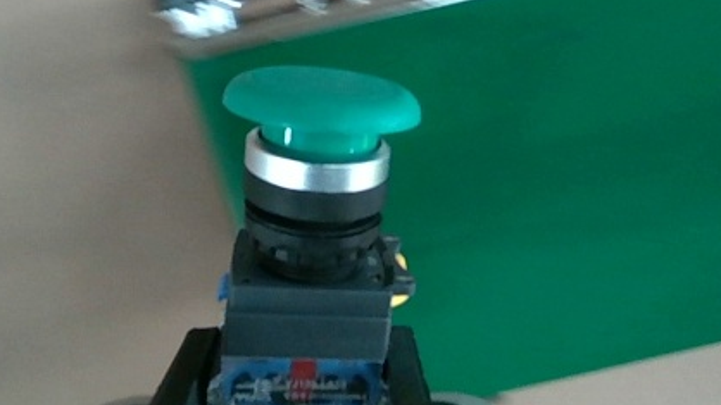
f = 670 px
Would you mind estimating how wide the green button at [321, 114] is? In metres, please. Use a full sentence.
=> A grasp on the green button at [321, 114] requires a jaw opening of about 0.038 m.
what is distance of the green button at [321, 114] to the camera
In metres, please. Use a full sentence.
=> In this image, the depth of the green button at [321, 114] is roughly 0.129 m.
